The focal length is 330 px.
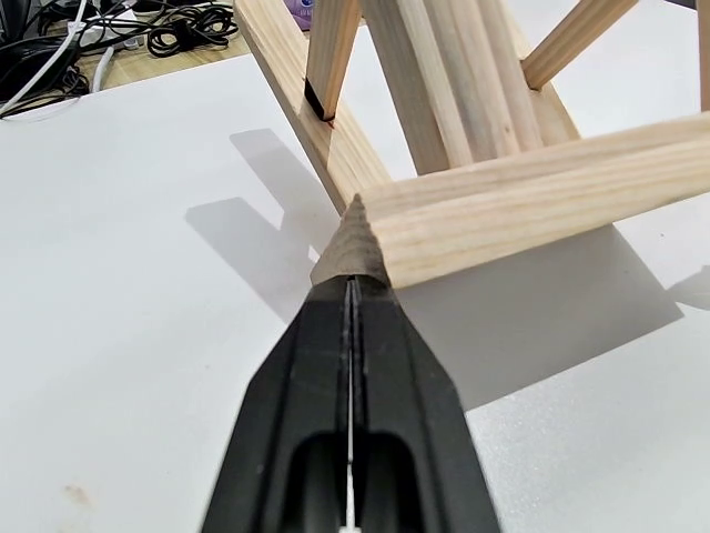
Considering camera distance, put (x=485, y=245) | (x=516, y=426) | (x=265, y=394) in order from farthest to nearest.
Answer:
(x=516, y=426)
(x=485, y=245)
(x=265, y=394)

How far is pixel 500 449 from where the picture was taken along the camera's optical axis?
0.168 m

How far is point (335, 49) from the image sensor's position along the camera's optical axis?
0.479ft

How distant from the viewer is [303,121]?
0.592 feet

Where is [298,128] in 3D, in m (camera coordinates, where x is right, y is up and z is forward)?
(-0.030, 0.081, 0.183)

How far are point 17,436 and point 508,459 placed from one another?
24.7cm

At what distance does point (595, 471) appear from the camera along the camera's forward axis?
0.164 m

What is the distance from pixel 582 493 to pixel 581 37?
0.240 m

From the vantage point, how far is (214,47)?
19.36 inches

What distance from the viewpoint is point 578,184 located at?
104 mm

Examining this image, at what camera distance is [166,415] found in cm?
17.7

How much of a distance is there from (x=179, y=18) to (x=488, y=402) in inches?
26.34

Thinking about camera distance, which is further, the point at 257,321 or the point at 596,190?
the point at 257,321

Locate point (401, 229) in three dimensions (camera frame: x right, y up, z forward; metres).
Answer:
(0.012, 0.012, 0.085)

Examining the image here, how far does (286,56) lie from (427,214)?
0.159 meters

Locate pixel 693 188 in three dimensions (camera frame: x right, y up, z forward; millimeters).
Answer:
(123, 32, 119)

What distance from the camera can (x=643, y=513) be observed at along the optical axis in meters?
0.154

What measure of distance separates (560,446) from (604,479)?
2.2 cm

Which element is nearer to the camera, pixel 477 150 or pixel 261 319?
pixel 477 150

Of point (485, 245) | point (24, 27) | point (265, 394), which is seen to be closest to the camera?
point (265, 394)

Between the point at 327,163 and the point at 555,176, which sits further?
the point at 327,163

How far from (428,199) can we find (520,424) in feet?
0.482

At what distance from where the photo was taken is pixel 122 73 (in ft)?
1.392
